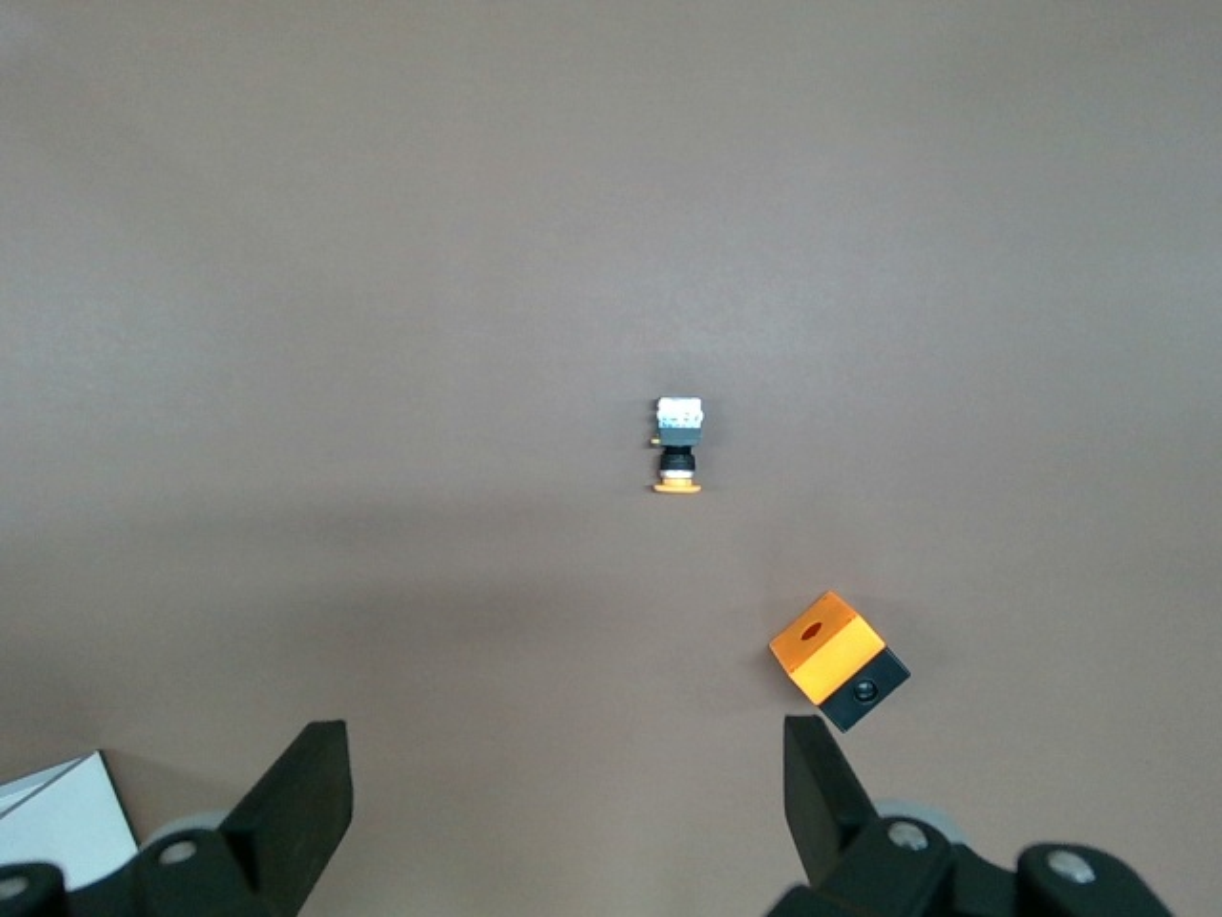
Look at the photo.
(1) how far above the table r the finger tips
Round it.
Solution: 46 cm
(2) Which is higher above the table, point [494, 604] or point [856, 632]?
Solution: Point [856, 632]
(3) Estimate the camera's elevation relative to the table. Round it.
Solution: 62 cm
